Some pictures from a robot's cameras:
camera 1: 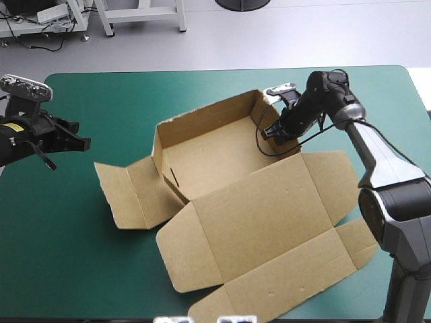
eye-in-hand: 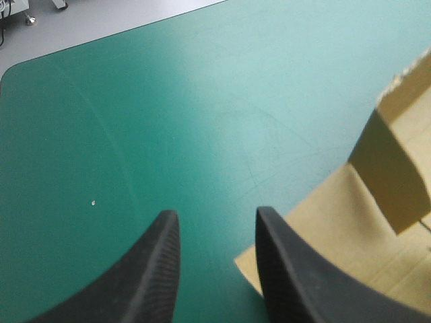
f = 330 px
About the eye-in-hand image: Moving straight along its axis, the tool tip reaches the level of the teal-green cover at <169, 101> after 390 mm.
